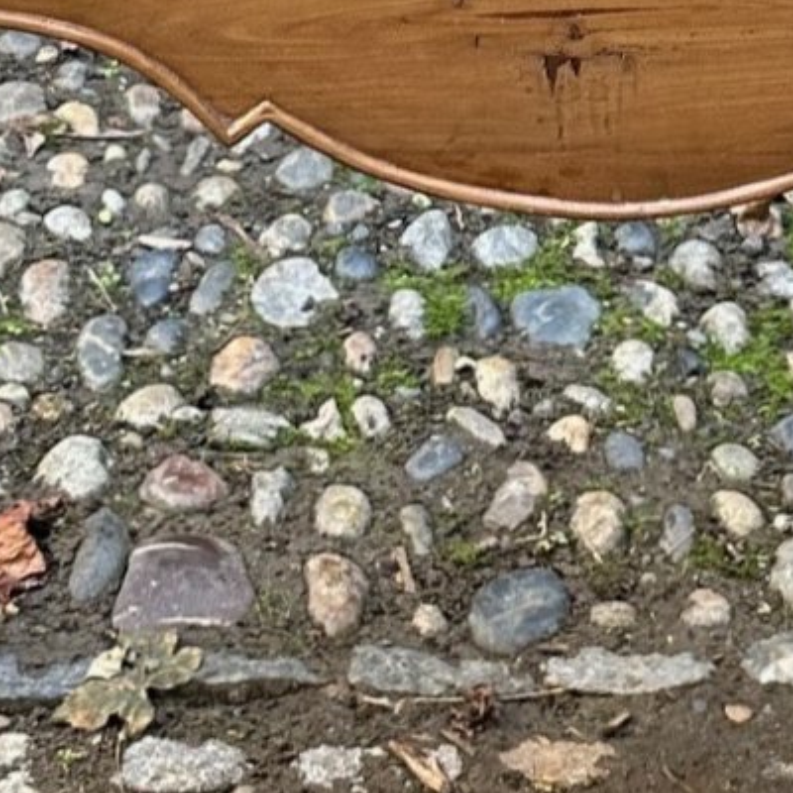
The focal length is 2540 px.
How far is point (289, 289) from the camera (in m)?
3.000
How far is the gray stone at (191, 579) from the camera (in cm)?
256.6
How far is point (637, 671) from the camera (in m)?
2.490
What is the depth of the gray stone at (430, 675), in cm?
248.2
